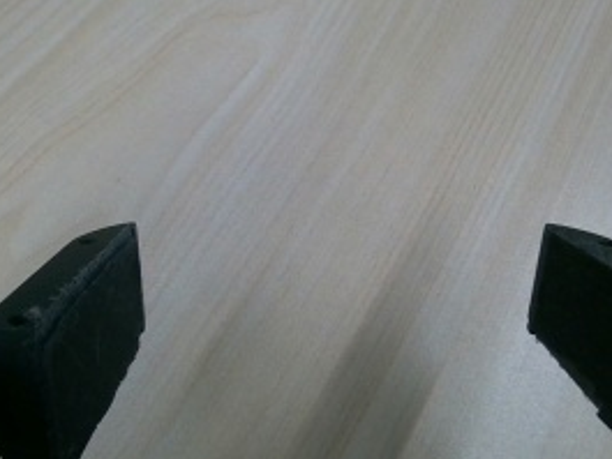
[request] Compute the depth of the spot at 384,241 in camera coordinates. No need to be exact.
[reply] 15 cm
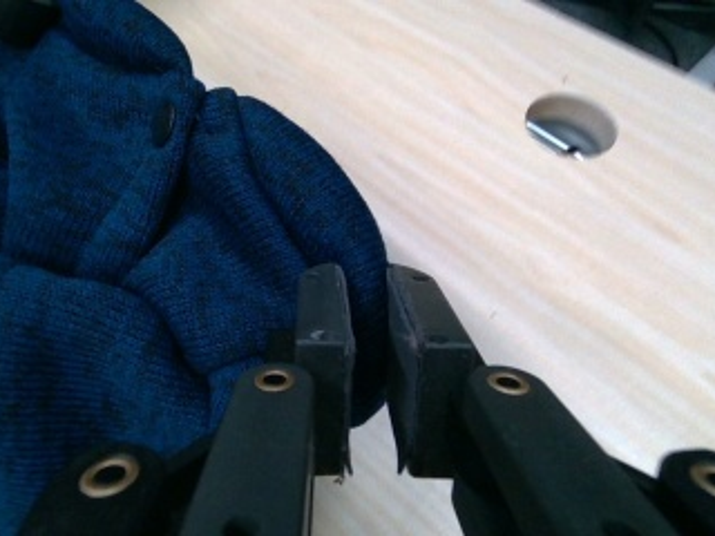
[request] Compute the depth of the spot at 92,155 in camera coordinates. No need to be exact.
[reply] 12 cm
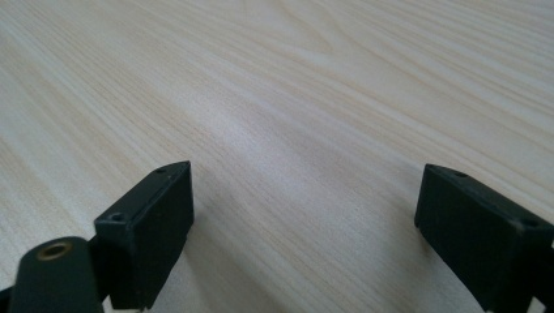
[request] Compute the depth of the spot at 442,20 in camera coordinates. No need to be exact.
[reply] 16 cm
